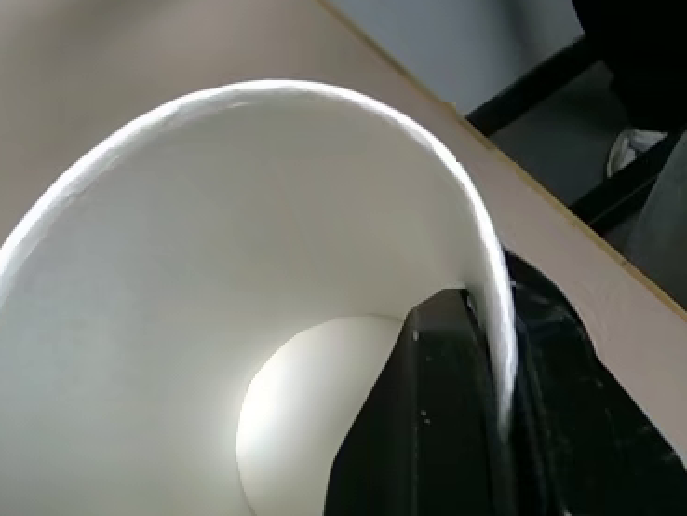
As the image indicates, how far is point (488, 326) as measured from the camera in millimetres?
74

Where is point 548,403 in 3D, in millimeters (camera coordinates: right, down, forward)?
(18, 13, 64)

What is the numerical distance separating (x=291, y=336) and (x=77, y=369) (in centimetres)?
4.6

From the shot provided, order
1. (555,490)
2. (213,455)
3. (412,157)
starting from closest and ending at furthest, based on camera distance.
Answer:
(555,490) < (412,157) < (213,455)

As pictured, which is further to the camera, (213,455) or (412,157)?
(213,455)

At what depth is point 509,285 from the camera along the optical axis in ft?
0.245

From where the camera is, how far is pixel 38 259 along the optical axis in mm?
93

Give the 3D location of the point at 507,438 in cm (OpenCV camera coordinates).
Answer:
(1.5, 1.6, 6.6)

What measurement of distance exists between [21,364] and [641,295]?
0.762ft

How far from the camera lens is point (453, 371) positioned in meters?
0.068

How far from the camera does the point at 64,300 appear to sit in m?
0.098

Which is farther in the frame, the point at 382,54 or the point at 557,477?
the point at 382,54

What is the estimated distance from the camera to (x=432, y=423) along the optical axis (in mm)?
63

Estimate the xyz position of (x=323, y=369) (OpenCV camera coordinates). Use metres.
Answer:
(-0.004, 0.021, 0.138)

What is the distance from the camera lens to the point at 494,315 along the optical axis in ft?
0.241

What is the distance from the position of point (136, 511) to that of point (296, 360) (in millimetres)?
41

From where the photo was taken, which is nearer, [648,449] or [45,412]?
[648,449]

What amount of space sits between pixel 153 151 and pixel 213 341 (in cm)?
4.5

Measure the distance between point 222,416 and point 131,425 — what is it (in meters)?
0.023

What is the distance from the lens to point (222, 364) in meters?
0.132

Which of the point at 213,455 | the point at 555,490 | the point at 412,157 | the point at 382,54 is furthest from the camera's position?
the point at 382,54

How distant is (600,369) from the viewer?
0.067 meters
